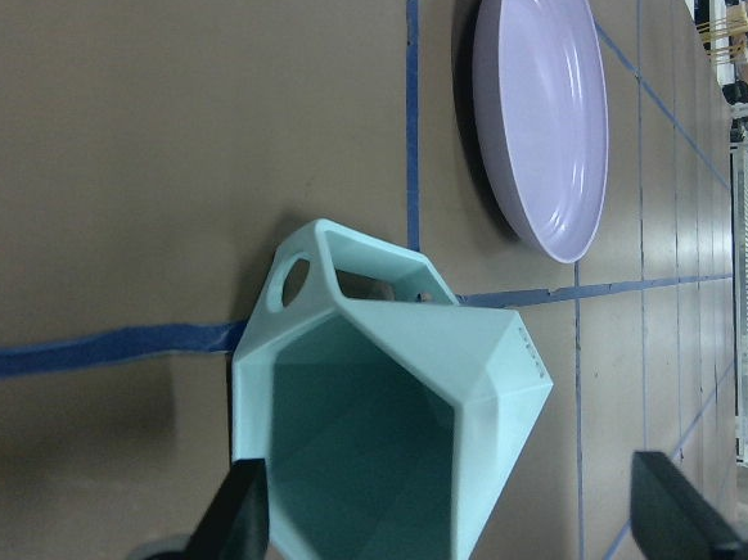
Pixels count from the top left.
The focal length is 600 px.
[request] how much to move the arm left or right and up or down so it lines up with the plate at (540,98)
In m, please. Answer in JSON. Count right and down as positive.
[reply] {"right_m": 0.081, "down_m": -0.135}
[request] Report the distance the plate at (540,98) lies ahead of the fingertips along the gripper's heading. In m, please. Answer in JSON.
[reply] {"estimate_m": 0.261}
